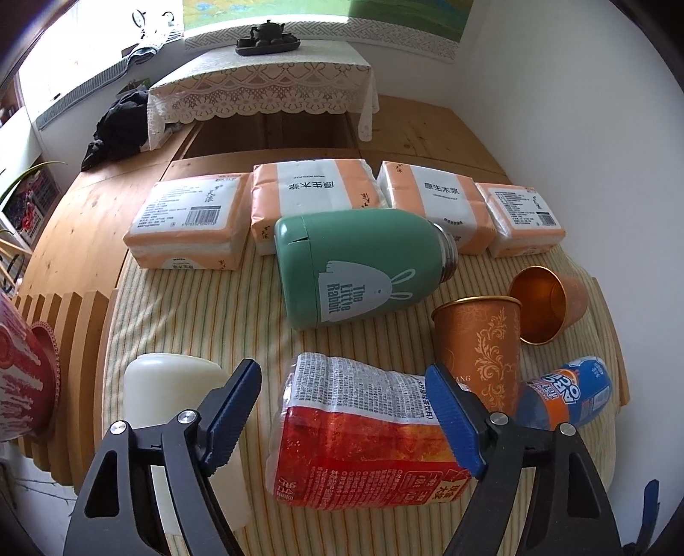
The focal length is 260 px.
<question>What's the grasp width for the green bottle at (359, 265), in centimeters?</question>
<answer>6.7 cm wide.</answer>
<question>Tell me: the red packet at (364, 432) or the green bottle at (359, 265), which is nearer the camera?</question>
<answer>Should be the red packet.</answer>
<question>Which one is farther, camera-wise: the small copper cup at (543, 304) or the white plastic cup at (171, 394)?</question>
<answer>I'd go with the small copper cup.</answer>
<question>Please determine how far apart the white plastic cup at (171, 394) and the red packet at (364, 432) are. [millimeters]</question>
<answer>About 92 mm, straight-line.</answer>
